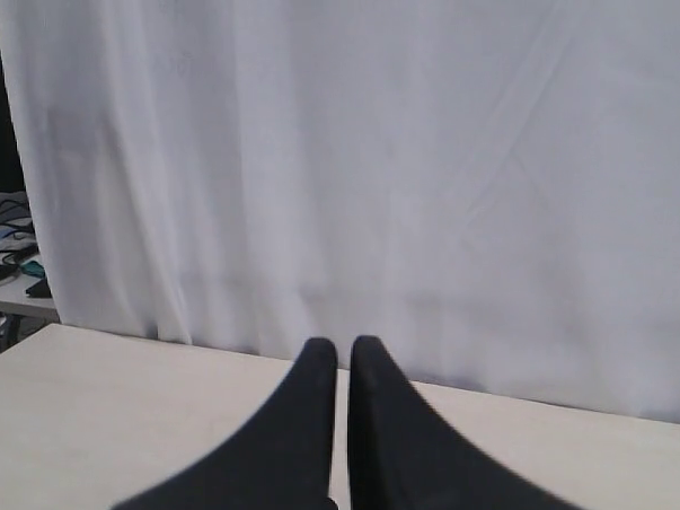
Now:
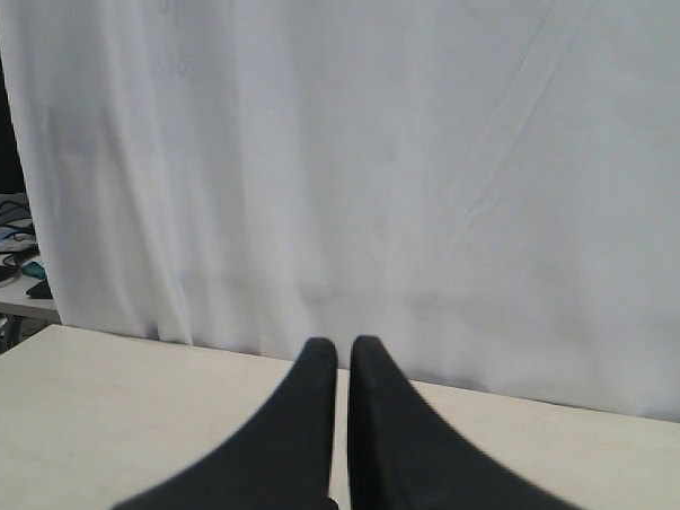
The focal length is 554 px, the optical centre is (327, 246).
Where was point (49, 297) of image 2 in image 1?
[48, 296]
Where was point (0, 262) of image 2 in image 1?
[0, 261]
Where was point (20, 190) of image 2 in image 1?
[20, 188]
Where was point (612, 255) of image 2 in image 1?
[612, 256]
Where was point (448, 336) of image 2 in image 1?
[447, 337]
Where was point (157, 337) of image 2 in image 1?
[156, 337]
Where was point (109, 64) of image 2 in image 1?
[109, 63]
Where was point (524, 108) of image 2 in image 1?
[524, 109]
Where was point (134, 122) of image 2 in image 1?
[134, 121]
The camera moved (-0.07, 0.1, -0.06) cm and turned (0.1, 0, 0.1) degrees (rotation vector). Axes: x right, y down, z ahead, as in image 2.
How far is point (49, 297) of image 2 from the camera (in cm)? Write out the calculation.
In image 1: (48, 296)
Lens distortion: small
With the camera's turn undone = (48, 296) rotated by (-0.1, 0, -0.1) degrees = (48, 297)
Disparity in x = 48 − 49 = -1 px, too small to triangulate
Depth ≈ 102.7 cm
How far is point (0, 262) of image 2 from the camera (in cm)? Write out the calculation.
In image 1: (0, 261)
Lens distortion: small
With the camera's turn undone = (0, 261) rotated by (-0.1, 0, -0.1) degrees = (0, 263)
Disparity in y = 263 − 262 = 1 px, too small to triangulate
Depth ≈ 120.5 cm
